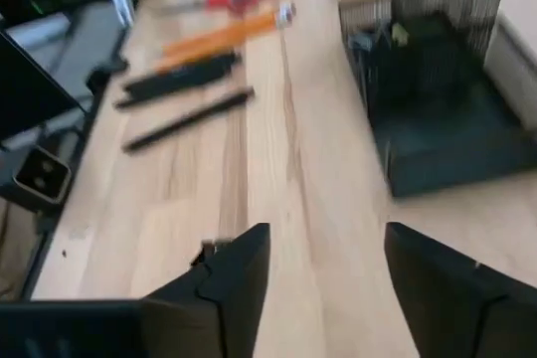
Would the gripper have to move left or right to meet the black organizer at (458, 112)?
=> I'd say right.
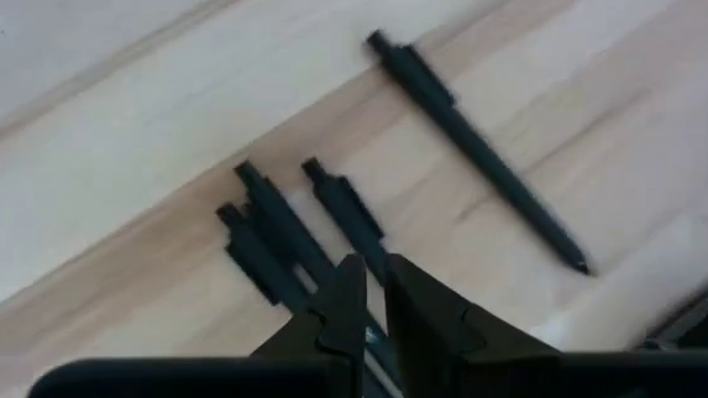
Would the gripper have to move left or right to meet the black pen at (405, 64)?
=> I'd say right.
